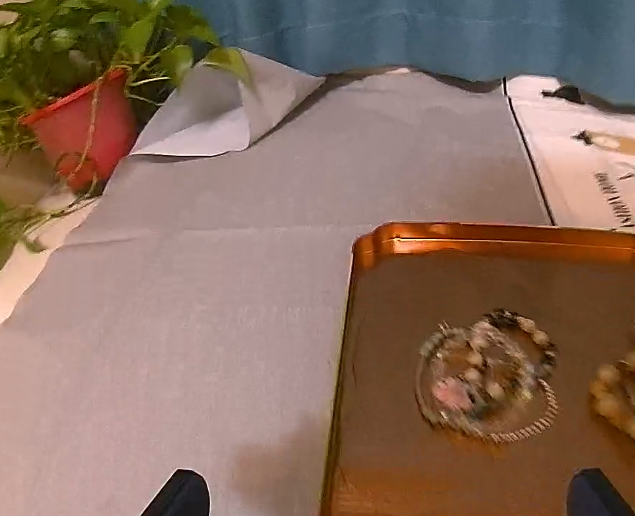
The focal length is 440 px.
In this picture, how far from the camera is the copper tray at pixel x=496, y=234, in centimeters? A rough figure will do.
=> 32 cm.
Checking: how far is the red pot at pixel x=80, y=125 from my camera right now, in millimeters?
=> 469 mm.
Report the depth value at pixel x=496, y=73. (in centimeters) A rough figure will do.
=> 57 cm.
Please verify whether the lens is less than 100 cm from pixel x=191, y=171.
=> Yes.
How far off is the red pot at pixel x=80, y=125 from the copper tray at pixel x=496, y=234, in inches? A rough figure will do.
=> 19 in.
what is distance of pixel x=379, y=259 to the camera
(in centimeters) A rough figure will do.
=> 33 cm.
